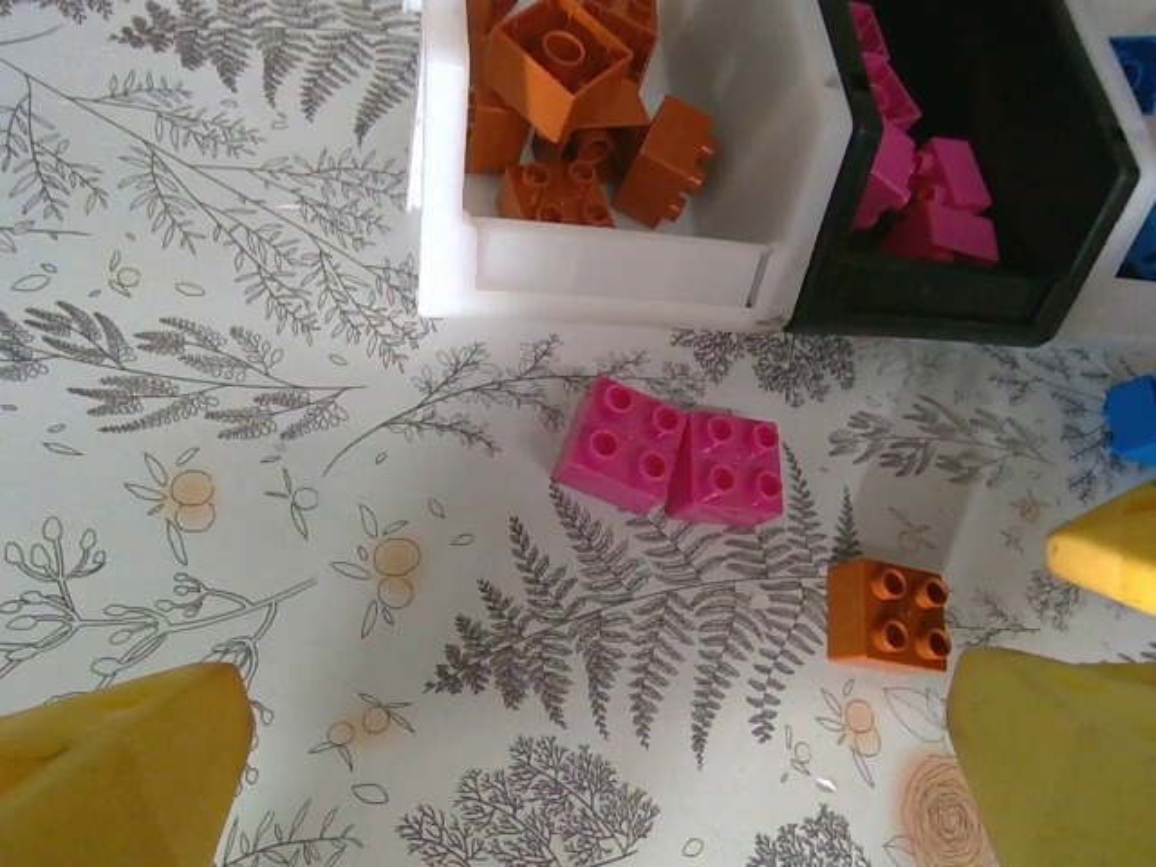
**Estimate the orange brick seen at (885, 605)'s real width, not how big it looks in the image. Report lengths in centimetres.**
I'd say 3.6 centimetres.

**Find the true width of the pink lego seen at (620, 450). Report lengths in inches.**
Something like 1.3 inches.

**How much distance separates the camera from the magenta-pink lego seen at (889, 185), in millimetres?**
I'd estimate 266 millimetres.

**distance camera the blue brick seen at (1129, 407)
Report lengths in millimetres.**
Roughly 299 millimetres.

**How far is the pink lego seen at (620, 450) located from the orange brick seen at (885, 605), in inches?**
Around 3.9 inches.

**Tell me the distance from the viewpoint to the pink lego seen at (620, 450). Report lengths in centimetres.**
21.0 centimetres or so.

